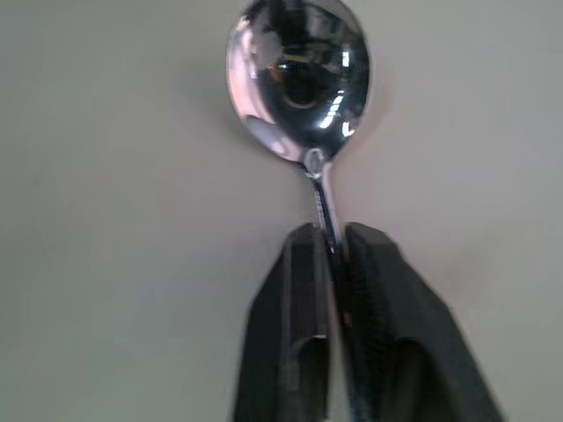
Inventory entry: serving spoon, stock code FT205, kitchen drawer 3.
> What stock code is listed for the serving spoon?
The stock code listed is FT205.
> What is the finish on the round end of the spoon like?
It is smooth and shiny, with bright and dark reflections.
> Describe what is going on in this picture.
A metal spoon lies over a plain, pale greyish surface. The dark fingers of a gripper reach in from the bottom of the view, around the spoon's handle. Nothing else stands out in the scene.
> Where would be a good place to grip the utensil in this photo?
By its thin handle
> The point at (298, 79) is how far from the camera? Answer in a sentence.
I'd say 10.4 centimeters.
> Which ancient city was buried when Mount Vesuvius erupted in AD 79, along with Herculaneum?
Pompeii
